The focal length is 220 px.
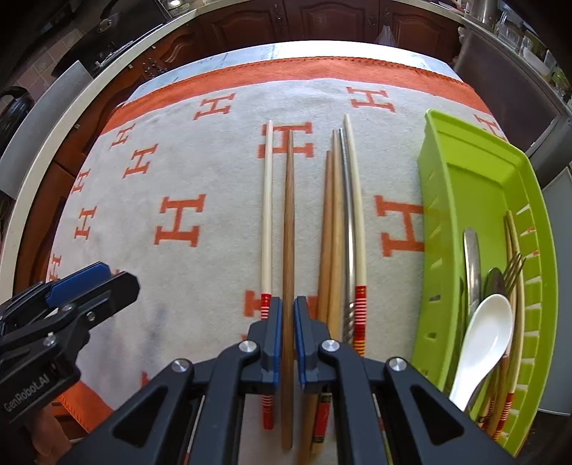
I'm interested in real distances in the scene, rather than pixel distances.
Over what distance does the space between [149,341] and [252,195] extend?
0.454 ft

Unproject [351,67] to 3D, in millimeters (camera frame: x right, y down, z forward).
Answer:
(85, -234, 204)

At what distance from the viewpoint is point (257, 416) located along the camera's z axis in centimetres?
10.8

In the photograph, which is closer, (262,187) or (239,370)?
(239,370)

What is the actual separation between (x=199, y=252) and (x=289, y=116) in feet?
0.479

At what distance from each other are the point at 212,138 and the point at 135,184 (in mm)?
98

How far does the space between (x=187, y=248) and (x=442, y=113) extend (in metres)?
0.215

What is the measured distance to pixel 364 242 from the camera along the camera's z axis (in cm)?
13.0

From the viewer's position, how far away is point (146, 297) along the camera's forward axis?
0.145m

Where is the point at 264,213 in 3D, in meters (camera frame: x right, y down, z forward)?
(-0.016, -0.023, 0.149)

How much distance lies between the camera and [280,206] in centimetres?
15.1

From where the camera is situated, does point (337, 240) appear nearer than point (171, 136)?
Yes

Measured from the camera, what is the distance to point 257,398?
113 millimetres

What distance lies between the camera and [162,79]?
0.963ft

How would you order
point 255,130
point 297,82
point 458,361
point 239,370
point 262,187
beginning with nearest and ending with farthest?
point 239,370 → point 458,361 → point 262,187 → point 255,130 → point 297,82

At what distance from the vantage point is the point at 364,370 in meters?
0.066

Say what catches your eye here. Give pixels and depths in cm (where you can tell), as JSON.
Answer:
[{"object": "white spoon", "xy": [481, 342]}, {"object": "dark brown wooden chopstick", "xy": [288, 221], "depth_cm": 14.4}, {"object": "lime green tray", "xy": [460, 185], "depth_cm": 13.4}]

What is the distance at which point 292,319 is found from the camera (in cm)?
12.1
